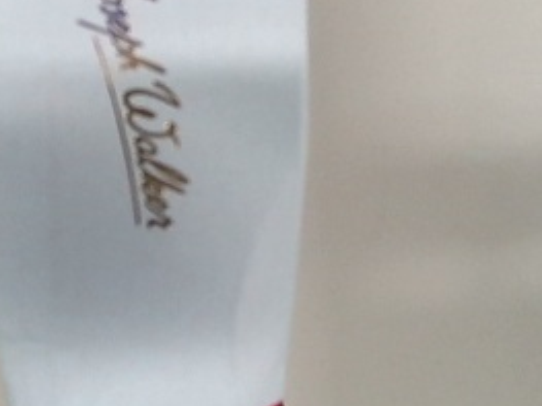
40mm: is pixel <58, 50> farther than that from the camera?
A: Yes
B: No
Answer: A
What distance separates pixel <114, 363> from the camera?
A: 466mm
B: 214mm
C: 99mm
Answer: C
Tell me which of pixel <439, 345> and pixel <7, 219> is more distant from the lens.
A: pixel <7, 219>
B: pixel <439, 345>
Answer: B
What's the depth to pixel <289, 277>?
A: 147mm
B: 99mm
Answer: B
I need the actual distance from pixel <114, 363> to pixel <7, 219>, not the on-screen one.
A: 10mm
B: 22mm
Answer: B
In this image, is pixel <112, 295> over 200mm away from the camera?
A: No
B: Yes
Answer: A
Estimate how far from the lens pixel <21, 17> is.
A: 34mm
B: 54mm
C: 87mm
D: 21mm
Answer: C
